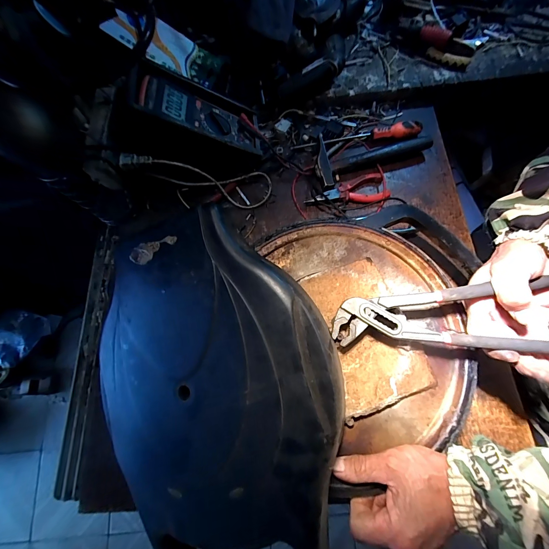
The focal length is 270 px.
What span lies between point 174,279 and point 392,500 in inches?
11.81

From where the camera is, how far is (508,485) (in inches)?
8.73

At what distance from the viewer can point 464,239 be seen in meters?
0.451

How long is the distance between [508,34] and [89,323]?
944mm

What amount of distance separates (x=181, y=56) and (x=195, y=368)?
508 mm

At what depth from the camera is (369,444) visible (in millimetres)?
296

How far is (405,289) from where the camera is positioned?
34.4cm

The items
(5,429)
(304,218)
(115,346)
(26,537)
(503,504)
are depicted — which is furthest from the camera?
(5,429)

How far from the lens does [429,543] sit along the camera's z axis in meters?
0.239

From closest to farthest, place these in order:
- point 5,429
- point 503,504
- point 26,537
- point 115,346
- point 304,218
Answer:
1. point 503,504
2. point 115,346
3. point 304,218
4. point 26,537
5. point 5,429

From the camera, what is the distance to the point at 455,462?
254 mm

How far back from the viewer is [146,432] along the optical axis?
303 millimetres

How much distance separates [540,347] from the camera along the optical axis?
271 millimetres

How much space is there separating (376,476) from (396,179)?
17.45 inches

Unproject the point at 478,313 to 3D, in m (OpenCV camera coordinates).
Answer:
(0.229, 0.044, 0.308)

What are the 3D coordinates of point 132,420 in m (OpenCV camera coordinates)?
(-0.162, 0.166, 0.314)

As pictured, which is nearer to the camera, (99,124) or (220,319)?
(220,319)

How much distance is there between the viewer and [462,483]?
9.56 inches

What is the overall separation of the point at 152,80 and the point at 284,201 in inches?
10.26

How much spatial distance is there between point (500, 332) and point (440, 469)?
6.39 inches

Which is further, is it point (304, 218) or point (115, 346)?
point (304, 218)

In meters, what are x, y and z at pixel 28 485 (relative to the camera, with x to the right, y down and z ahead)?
(-0.945, 0.811, 1.055)

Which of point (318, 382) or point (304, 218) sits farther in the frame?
point (304, 218)
